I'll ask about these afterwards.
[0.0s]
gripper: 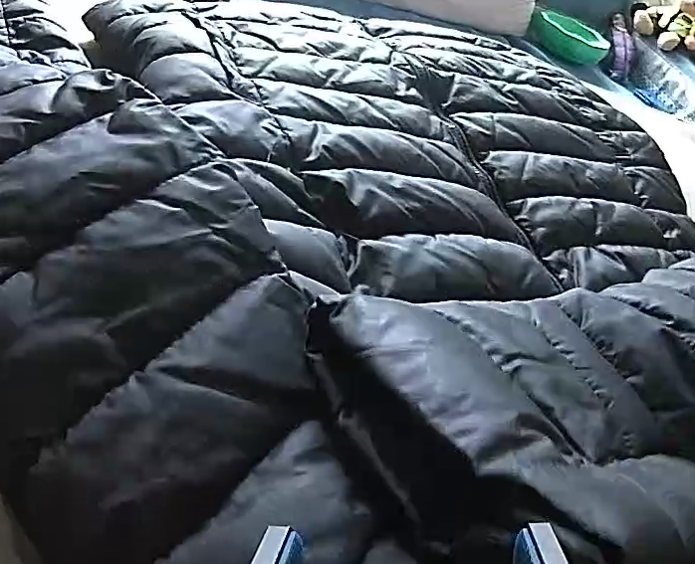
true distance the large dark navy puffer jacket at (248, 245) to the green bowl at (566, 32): 221.8cm
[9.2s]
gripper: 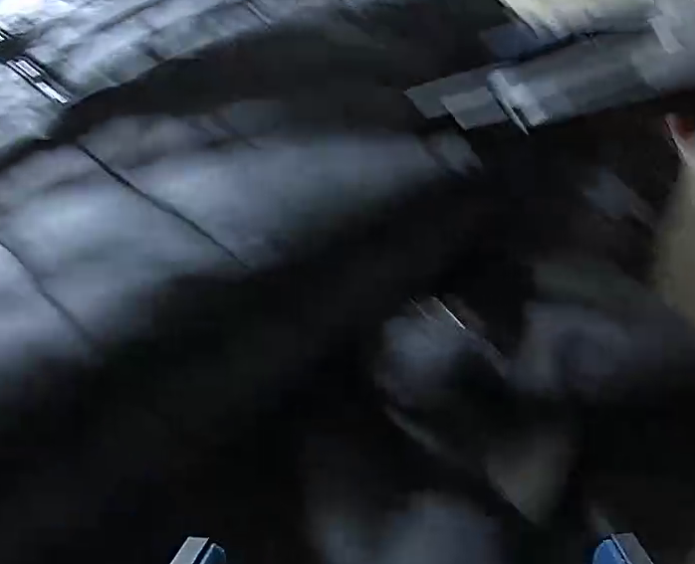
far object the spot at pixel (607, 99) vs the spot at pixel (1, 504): The spot at pixel (607, 99)
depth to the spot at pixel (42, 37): 39.8cm
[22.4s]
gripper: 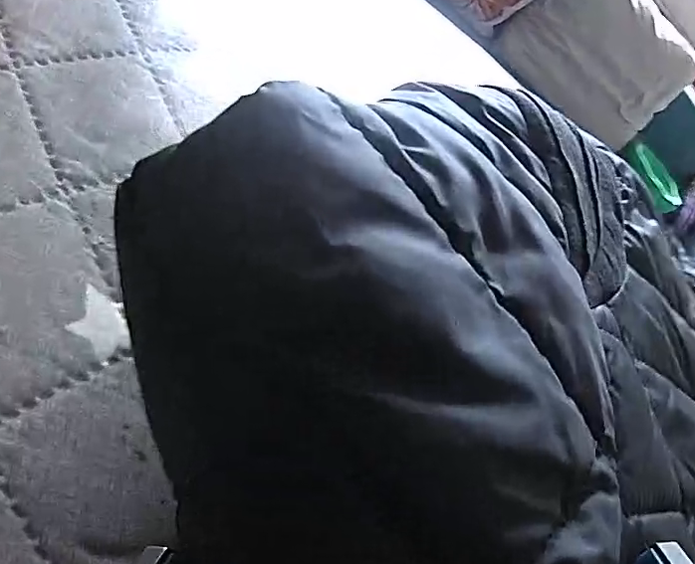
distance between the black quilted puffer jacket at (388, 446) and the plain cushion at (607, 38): 218.4cm
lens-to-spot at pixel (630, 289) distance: 20.9cm
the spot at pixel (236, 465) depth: 10.8cm
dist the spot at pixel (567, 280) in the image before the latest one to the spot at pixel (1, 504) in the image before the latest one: 19.8cm
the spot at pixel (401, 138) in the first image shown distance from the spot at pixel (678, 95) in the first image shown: 216.4cm
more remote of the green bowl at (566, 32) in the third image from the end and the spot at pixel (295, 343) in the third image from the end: The green bowl at (566, 32) in the third image from the end
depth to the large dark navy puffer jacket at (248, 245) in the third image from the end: 21.1cm
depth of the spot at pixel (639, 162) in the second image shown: 25.1cm
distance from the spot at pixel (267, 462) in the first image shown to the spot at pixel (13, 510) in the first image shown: 9.1cm
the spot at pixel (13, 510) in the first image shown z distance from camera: 17.0cm
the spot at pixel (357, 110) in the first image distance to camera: 38.4cm
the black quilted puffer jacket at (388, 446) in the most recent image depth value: 9.9cm
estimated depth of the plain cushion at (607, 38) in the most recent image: 188.3cm
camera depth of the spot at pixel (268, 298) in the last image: 10.5cm
